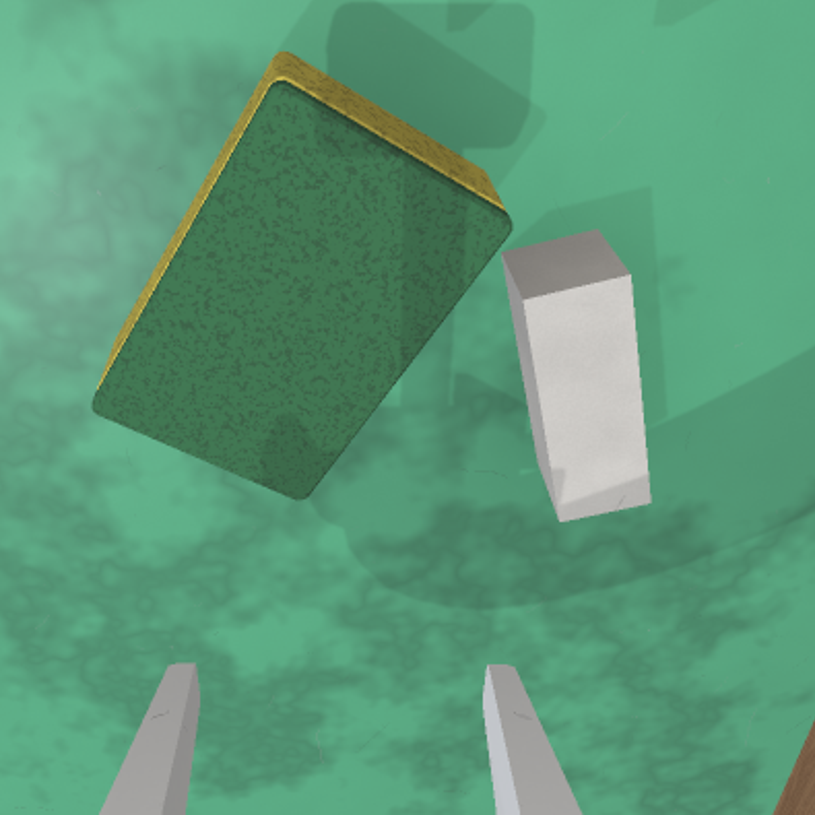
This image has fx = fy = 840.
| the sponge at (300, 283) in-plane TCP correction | left 0.4 inches; up 0.4 inches |
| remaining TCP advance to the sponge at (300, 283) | 4.1 inches |
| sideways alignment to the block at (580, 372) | right 2.6 inches |
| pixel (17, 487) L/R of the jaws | left |
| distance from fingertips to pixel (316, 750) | 10.7 inches |
